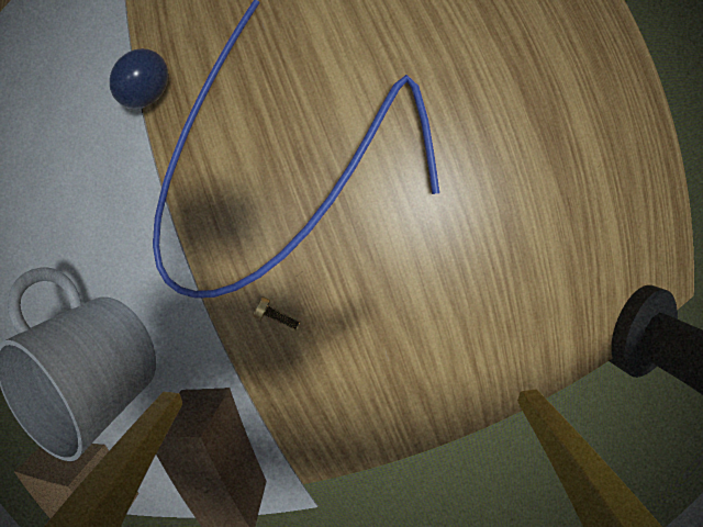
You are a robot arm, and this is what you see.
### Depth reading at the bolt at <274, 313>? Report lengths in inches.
8.2 inches

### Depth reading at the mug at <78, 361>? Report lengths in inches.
5.5 inches

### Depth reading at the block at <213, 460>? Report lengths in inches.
6.7 inches

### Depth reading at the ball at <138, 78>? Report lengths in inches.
5.9 inches

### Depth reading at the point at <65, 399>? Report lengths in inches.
4.7 inches

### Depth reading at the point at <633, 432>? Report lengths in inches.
46.9 inches

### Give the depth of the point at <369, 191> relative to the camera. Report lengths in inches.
8.1 inches

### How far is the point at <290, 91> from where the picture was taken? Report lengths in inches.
7.6 inches

